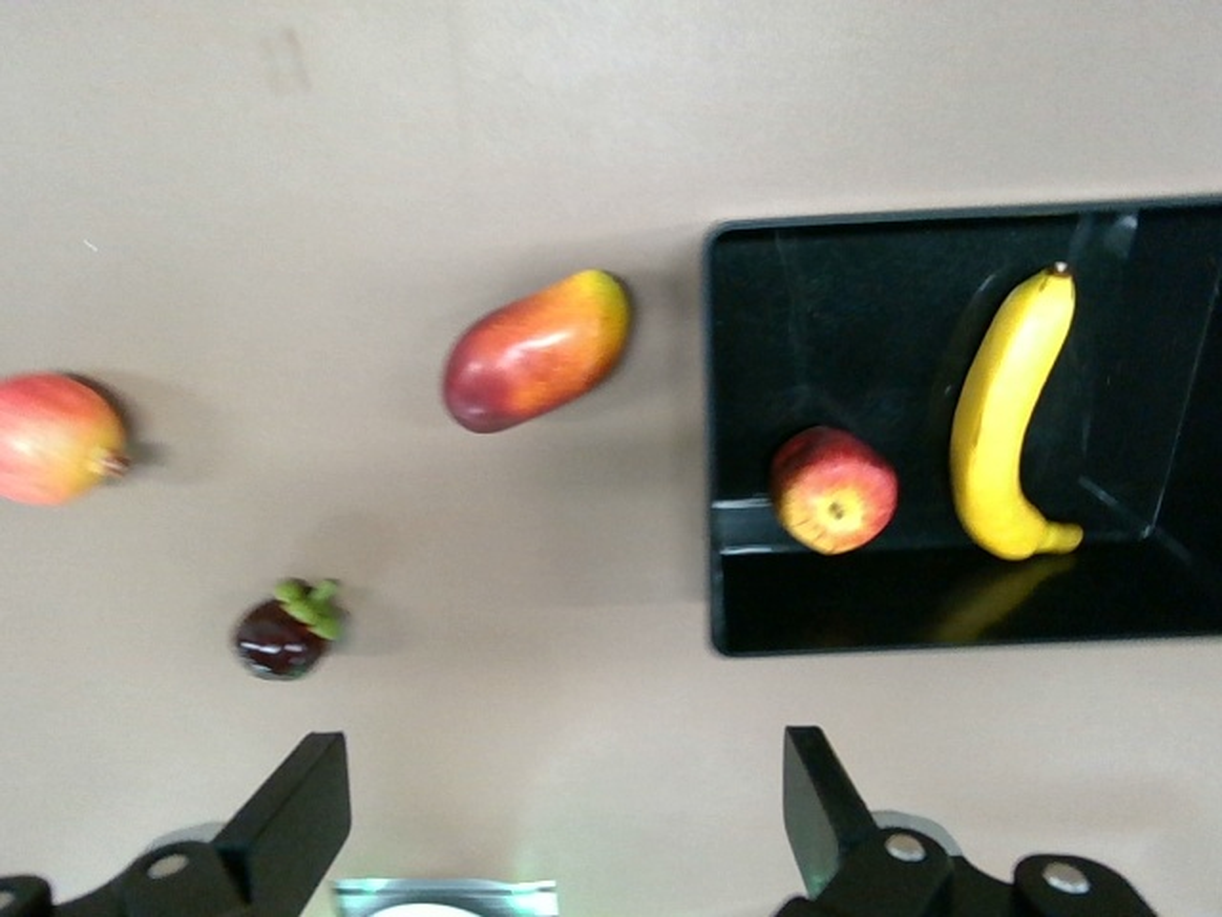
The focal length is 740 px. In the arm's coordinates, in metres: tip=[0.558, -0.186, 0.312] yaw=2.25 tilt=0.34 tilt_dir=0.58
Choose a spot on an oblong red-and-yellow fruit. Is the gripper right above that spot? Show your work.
Oblong red-and-yellow fruit: pixel (537, 350)
Going straight down, the gripper lands at: (614, 369)
Error right in the picture ≈ -0.041 m
Error up in the picture ≈ 0.016 m
Picture right, in the arm's axes = (cos(yaw), sin(yaw)) = (cos(2.25), sin(2.25)) = (-0.628, 0.778)
Picture up, in the arm's axes = (-sin(yaw), cos(yaw)) = (-0.778, -0.628)
Move = error right * picture right + error up * picture up = -0.041 * (-0.628, 0.778) + 0.016 * (-0.778, -0.628) = (0.013, -0.042) m
Goal = tip + move = (0.558, -0.186) + (0.013, -0.042) = (0.571, -0.228) m
Distance to move = sqrt(0.013^2 + (-0.042)^2) = 0.044 m
Lined up (within 0.02 m)? 0.044 >= 0.02, so no
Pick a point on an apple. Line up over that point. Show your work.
Apple: pixel (833, 491)
Going straight down, the gripper lands at: (614, 369)
Error right in the picture ≈ 0.124 m
Error up in the picture ≈ -0.067 m
Picture right, in the arm's axes = (cos(yaw), sin(yaw)) = (cos(2.25), sin(2.25)) = (-0.628, 0.778)
Picture up, in the arm's axes = (-sin(yaw), cos(yaw)) = (-0.778, -0.628)
Move = error right * picture right + error up * picture up = 0.124 * (-0.628, 0.778) + (-0.067) * (-0.778, -0.628) = (-0.026, 0.139) m
Goal = tip + move = (0.558, -0.186) + (-0.026, 0.139) = (0.532, -0.047) m
Distance to move = sqrt((-0.026)^2 + 0.139^2) = 0.141 m
Lined up to begin with (within 0.02 m)? 0.141 >= 0.02, so no
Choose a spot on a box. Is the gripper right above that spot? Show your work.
Box: pixel (839, 325)
Going straight down, the gripper lands at: (614, 369)
Error right in the picture ≈ 0.135 m
Error up in the picture ≈ 0.014 m
Picture right, in the arm's axes = (cos(yaw), sin(yaw)) = (cos(2.25), sin(2.25)) = (-0.628, 0.778)
Picture up, in the arm's axes = (-sin(yaw), cos(yaw)) = (-0.778, -0.628)
Move = error right * picture right + error up * picture up = 0.135 * (-0.628, 0.778) + 0.014 * (-0.778, -0.628) = (-0.096, 0.096) m
Goal = tip + move = (0.558, -0.186) + (-0.096, 0.096) = (0.462, -0.090) m
Distance to move = sqrt((-0.096)^2 + 0.096^2) = 0.136 m
Lined up (within 0.02 m)? 0.136 >= 0.02, so no
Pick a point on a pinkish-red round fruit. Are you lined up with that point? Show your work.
Pinkish-red round fruit: pixel (58, 440)
Going straight down, the gripper lands at: (614, 369)
Error right in the picture ≈ -0.322 m
Error up in the picture ≈ -0.032 m
Picture right, in the arm's axes = (cos(yaw), sin(yaw)) = (cos(2.25), sin(2.25)) = (-0.628, 0.778)
Picture up, in the arm's axes = (-sin(yaw), cos(yaw)) = (-0.778, -0.628)
Move = error right * picture right + error up * picture up = -0.322 * (-0.628, 0.778) + (-0.032) * (-0.778, -0.628) = (0.227, -0.230) m
Goal = tip + move = (0.558, -0.186) + (0.227, -0.230) = (0.785, -0.416) m
Distance to move = sqrt(0.227^2 + (-0.230)^2) = 0.323 m
Lined up (within 0.02 m)? 0.323 >= 0.02, so no
